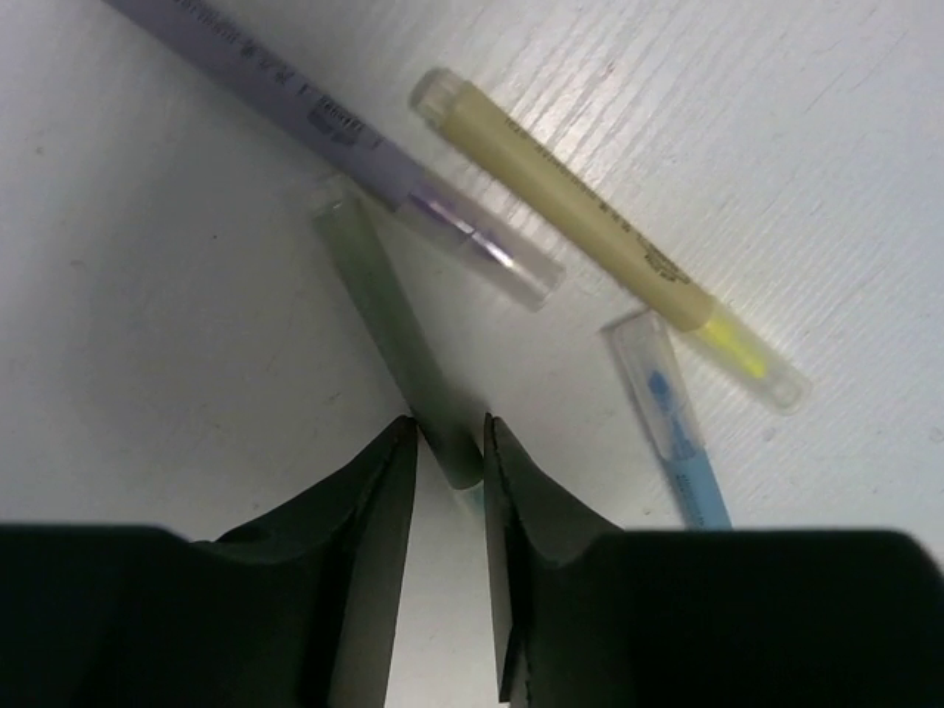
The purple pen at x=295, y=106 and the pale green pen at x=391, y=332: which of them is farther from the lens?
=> the pale green pen
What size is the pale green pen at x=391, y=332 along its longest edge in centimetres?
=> 7.9 cm
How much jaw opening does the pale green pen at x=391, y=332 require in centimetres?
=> 1.1 cm
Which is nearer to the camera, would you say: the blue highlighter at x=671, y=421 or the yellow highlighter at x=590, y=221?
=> the yellow highlighter
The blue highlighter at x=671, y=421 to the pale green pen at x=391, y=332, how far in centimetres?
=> 7.7 cm
